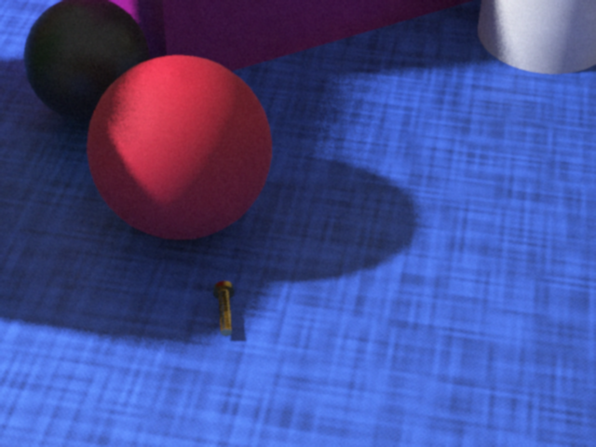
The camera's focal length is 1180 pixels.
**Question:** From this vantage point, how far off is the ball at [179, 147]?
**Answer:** ~15.5 inches

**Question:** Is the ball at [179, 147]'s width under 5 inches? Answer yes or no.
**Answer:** Yes

